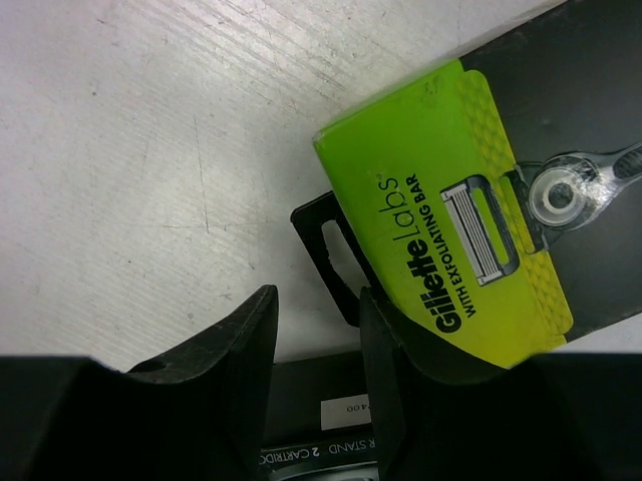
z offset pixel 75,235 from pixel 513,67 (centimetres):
7.0
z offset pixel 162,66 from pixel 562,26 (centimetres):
5.3
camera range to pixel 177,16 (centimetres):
14.8
